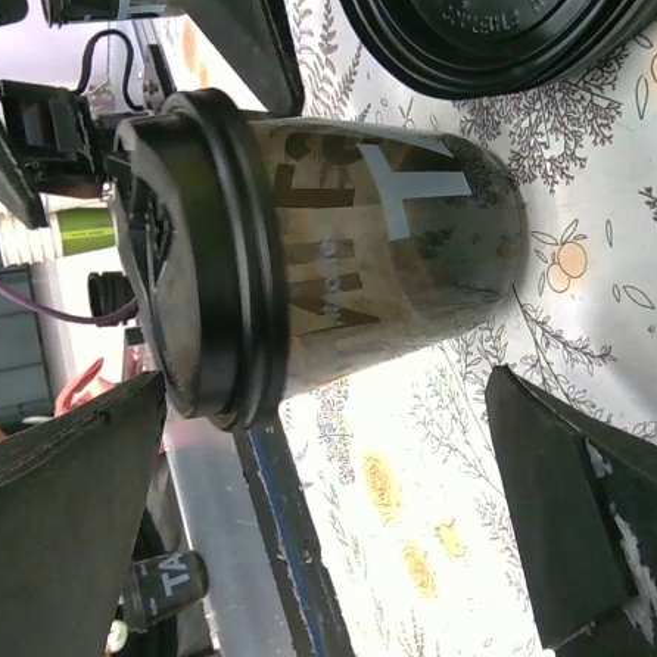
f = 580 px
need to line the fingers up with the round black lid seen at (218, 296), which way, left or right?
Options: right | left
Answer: left
